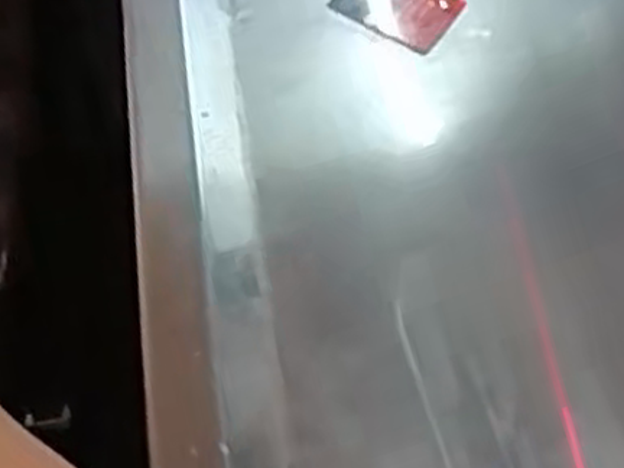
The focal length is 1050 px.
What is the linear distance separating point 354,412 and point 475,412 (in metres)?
0.042

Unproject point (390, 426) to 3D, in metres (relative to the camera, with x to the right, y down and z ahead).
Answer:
(0.027, 0.065, 0.357)

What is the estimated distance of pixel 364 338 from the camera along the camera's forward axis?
1.232 feet

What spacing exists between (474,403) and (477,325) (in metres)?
0.031

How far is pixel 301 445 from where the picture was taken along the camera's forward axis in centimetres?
35.5

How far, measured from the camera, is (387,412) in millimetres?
360

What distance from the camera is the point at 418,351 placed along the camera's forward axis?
0.374m

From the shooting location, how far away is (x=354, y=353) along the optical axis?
0.373 meters

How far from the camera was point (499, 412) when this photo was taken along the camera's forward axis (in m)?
0.360

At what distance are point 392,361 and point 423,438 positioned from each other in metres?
0.031

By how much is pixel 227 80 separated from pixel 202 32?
0.87 inches

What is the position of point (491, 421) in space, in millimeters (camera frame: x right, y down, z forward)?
(62, 64, 357)

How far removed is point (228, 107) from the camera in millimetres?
441

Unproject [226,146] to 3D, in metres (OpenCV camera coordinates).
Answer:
(-0.034, -0.035, 0.429)

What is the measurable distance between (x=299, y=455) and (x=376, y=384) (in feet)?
0.119

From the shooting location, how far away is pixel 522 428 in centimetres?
35.9

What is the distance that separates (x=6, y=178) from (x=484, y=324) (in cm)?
33.8

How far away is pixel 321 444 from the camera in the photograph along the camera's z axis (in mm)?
355
